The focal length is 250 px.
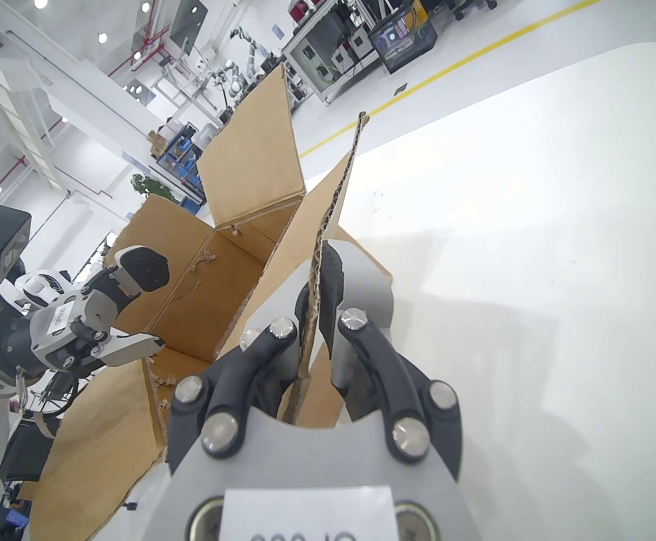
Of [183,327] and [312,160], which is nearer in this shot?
[183,327]

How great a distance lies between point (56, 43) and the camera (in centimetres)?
349.2

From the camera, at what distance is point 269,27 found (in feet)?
14.520

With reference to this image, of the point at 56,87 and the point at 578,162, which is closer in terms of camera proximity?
the point at 578,162

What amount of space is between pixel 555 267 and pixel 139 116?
7197mm

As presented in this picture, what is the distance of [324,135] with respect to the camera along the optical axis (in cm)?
284.3

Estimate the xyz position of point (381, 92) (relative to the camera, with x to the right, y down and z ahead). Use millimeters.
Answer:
(496, -1703, 2355)

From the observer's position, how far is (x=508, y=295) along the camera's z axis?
22.5 centimetres

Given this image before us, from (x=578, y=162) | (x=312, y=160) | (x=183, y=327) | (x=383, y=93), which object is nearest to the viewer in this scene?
(x=578, y=162)

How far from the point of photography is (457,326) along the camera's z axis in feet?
0.795

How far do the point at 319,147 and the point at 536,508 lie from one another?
9.883ft

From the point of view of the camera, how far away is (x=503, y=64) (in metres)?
1.360

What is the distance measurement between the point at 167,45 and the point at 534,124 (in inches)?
307.77

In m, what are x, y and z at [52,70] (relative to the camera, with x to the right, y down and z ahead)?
(-4.792, -3.476, 3.648)

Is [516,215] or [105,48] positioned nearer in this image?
[516,215]

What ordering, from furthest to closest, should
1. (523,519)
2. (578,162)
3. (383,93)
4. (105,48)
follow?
(105,48) > (383,93) > (578,162) > (523,519)

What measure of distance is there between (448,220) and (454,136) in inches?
6.64

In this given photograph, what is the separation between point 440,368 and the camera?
0.765 ft

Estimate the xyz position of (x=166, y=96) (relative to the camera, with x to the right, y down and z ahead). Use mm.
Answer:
(-3745, -3988, 5413)

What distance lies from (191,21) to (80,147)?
156.33 inches

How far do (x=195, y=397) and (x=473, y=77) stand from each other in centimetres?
209.4

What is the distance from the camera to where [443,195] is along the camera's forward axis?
0.337 meters

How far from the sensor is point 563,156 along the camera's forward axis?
24.9cm
